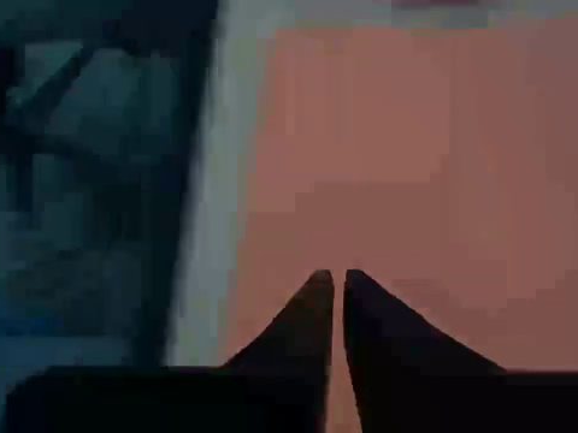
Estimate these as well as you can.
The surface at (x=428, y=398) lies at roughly 2.0 inches from the camera.
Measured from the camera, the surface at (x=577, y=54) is 6.4 inches away.
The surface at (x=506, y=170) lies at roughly 6.4 inches from the camera.
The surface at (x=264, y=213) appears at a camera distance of 7.4 inches.
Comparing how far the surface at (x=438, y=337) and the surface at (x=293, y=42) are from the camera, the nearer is the surface at (x=438, y=337).
